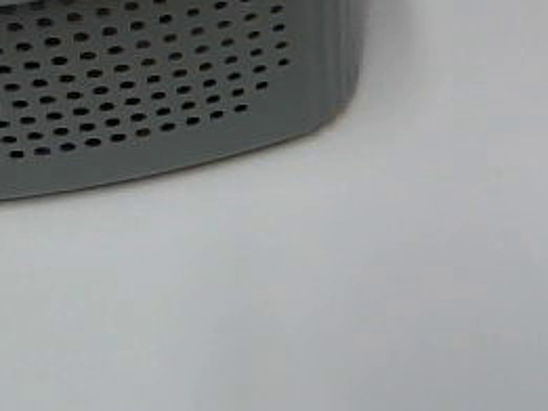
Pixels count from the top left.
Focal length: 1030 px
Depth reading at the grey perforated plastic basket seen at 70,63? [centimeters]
approximately 38.5 cm
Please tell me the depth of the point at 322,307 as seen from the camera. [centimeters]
approximately 41.3 cm
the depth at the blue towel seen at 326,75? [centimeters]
not visible
